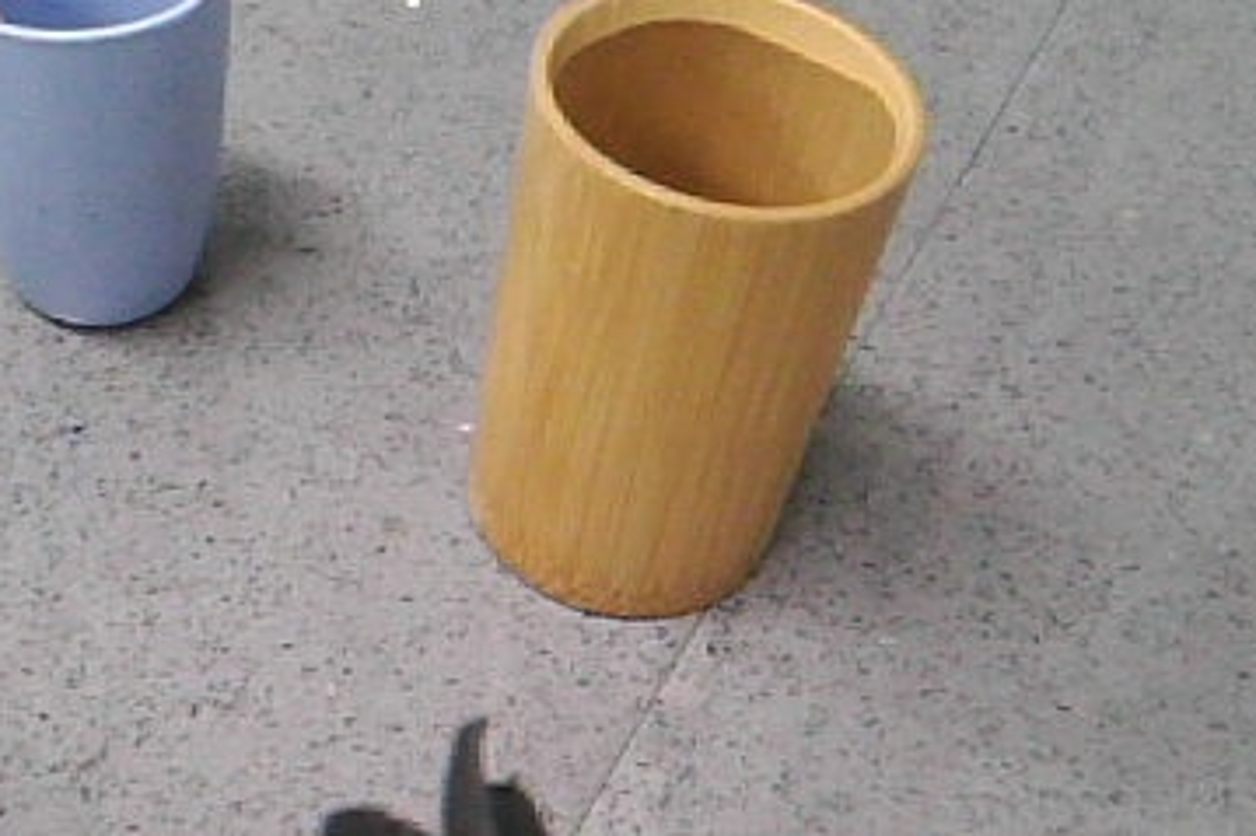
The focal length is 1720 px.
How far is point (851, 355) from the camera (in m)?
0.494
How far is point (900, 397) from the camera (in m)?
0.484
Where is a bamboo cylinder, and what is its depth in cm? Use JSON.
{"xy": [718, 138], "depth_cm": 40.2}
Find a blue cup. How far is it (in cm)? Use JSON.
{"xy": [82, 99], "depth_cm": 40.3}
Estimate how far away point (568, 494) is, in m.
0.396
